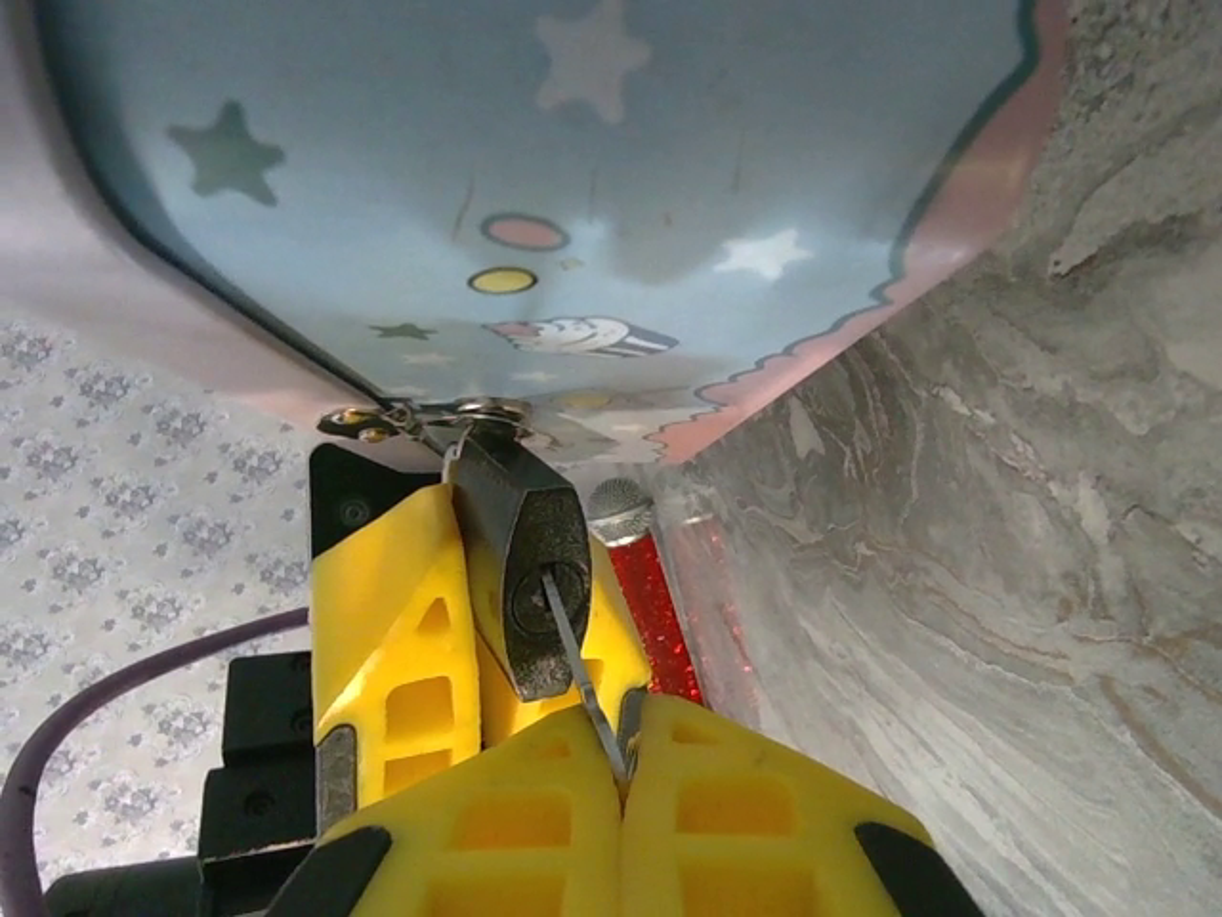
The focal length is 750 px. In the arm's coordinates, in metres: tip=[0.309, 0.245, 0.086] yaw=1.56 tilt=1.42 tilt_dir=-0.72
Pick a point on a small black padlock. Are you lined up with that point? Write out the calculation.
Small black padlock: pixel (522, 556)
Spot straight below the gripper: (1137, 604)
Error right in the picture: about -0.027 m
Error up in the picture: about -0.003 m
Picture right, in the arm's axes = (cos(yaw), sin(yaw)) = (cos(1.56), sin(1.56)) = (0.011, 1.000)
Picture up, in the arm's axes = (-sin(yaw), cos(yaw)) = (-1.000, 0.011)
Move = error right * picture right + error up * picture up = -0.027 * (0.011, 1.000) + (-0.003) * (-1.000, 0.011) = (0.003, -0.027) m
Goal = tip + move = (0.309, 0.245) + (0.003, -0.027) = (0.312, 0.218) m
Length of the move = sqrt(0.003^2 + (-0.027)^2) = 0.027 m
Lined up (within 0.02 m)? 0.027 >= 0.02, so no
